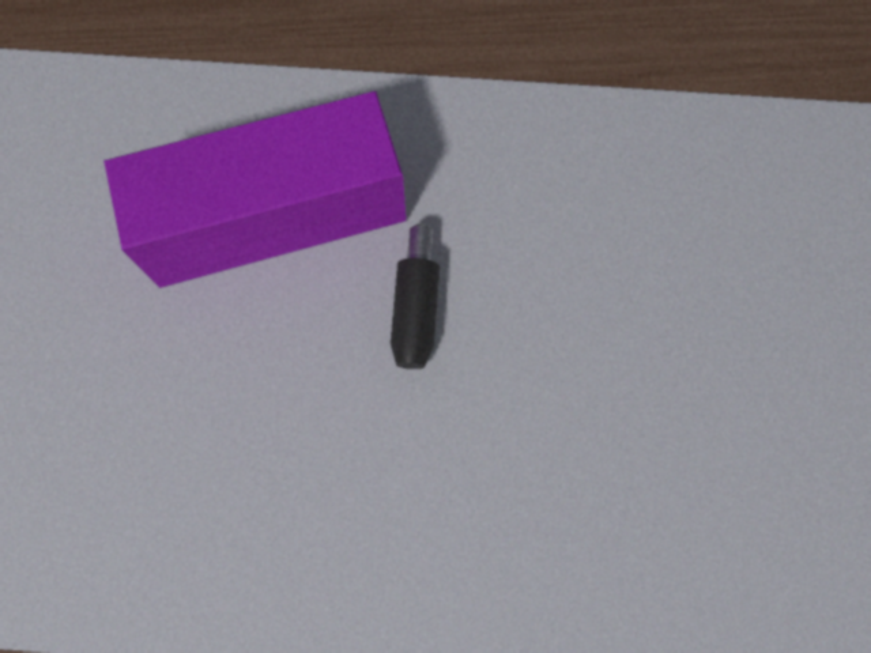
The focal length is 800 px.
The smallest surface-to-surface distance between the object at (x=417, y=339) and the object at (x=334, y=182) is 0.005 meters.
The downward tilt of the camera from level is 74°.
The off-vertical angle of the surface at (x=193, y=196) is 90°.
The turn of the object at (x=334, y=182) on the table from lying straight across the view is 17°.
